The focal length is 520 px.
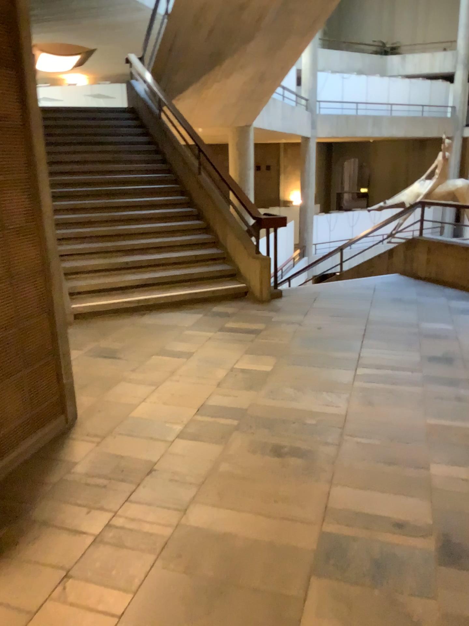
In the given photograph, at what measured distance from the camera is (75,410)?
3254mm

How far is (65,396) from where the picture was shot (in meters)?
3.09

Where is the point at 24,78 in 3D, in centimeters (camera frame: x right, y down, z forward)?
(-105, -114, 259)

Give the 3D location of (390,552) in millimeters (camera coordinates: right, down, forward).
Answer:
(622, 973, 2043)

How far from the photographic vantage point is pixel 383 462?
264 cm

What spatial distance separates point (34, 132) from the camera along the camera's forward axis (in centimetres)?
265

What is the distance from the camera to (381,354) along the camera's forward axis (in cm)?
404

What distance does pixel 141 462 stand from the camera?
272 cm

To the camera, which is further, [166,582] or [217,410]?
[217,410]

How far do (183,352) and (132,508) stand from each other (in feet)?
6.53

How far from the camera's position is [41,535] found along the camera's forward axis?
2.21 m

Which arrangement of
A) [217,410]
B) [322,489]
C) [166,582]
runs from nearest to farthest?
[166,582], [322,489], [217,410]

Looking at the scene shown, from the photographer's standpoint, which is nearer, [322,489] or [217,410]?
[322,489]

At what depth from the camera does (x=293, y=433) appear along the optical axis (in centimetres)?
297

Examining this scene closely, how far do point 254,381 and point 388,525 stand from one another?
1605 millimetres

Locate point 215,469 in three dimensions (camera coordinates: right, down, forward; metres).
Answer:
(-0.09, 0.83, 2.64)

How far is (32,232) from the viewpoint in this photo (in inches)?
108

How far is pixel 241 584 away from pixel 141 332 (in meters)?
3.09

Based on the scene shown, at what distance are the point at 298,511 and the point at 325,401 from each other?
1112mm

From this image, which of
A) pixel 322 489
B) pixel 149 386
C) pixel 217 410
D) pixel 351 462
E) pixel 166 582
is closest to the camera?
pixel 166 582

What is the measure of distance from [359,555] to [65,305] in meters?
2.09

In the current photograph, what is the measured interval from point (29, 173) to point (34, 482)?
156 cm

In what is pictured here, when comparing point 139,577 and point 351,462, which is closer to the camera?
point 139,577
